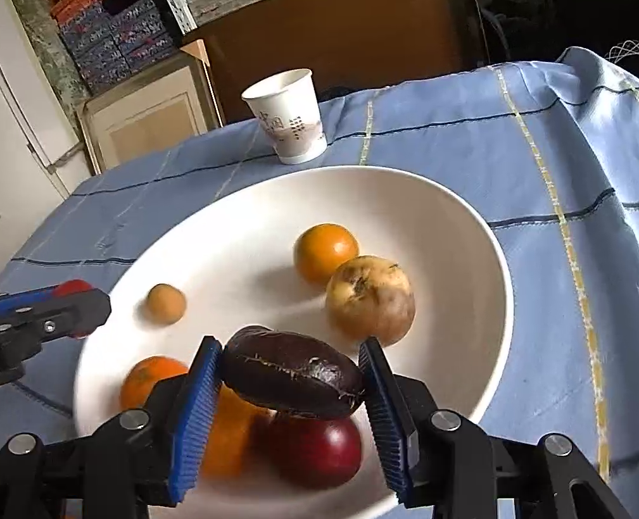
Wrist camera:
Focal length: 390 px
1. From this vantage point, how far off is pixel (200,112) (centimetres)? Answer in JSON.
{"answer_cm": 120.9}
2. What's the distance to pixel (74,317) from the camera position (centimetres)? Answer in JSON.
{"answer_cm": 15.1}
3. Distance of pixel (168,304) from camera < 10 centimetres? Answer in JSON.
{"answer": false}
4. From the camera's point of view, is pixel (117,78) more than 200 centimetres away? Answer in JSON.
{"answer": false}
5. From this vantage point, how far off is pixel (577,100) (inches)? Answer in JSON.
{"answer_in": 12.2}
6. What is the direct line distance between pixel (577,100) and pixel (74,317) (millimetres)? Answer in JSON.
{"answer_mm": 449}
